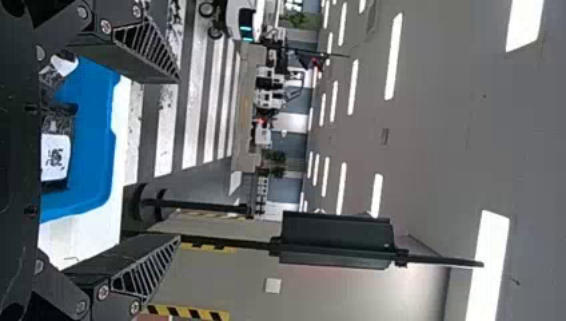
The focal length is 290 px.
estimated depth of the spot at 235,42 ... 19 ft
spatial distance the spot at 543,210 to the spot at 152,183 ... 9 ft
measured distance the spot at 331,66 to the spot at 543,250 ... 28 ft
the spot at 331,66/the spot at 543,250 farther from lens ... the spot at 331,66
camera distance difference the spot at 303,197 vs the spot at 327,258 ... 34 ft
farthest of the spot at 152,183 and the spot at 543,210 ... the spot at 152,183
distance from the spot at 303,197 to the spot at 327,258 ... 35 ft
